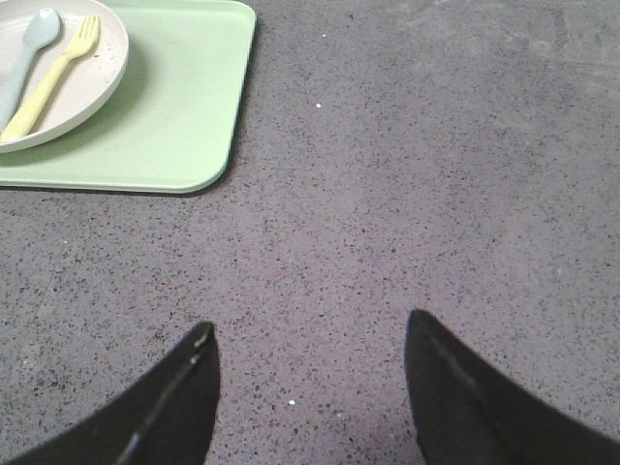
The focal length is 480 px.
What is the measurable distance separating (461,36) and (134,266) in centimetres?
39.4

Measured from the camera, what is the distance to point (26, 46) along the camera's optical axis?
474mm

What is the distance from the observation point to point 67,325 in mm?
305

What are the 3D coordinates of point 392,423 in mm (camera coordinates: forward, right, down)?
(270, 48, 114)

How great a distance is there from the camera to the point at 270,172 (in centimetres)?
38.4

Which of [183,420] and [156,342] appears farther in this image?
[156,342]

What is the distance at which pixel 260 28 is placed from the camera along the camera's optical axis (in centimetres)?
50.6

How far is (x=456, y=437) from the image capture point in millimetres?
82

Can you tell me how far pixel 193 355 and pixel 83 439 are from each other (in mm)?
28

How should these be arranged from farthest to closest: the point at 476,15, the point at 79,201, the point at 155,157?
1. the point at 476,15
2. the point at 155,157
3. the point at 79,201

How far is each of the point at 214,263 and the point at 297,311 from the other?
6.9 centimetres

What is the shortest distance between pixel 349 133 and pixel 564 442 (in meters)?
0.364

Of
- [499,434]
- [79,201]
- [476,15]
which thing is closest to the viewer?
[499,434]

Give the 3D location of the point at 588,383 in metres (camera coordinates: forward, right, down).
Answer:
(0.285, 0.166, 0.096)

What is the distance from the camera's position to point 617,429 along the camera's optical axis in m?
0.269

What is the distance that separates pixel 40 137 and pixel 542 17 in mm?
506

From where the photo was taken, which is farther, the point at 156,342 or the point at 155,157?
the point at 155,157

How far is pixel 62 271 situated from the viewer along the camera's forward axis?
0.328 m

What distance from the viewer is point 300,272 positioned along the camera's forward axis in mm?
329

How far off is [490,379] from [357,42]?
461 mm

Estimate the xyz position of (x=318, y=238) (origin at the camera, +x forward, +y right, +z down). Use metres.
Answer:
(0.346, 0.008, 0.013)

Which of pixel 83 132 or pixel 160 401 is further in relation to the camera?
pixel 83 132

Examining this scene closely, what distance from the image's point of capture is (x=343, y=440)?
0.265 metres
